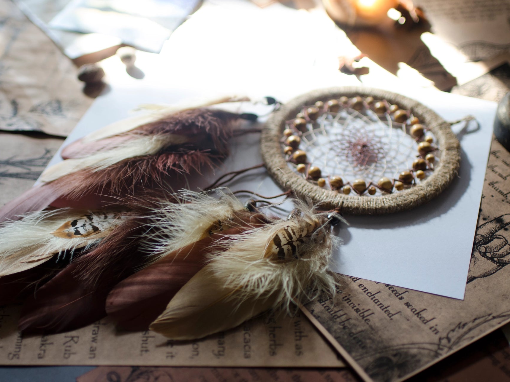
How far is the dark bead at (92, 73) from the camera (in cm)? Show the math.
Edge pixels: (77, 74), (104, 74)
Physical span ≈ 2.0 cm
Span in pixels = 104 − 77 = 27 px
Focal length ≈ 640 px
Distance from the camera = focal length × physical span / span in pixels = 640 × 2.0 / 27 = 47.4 cm
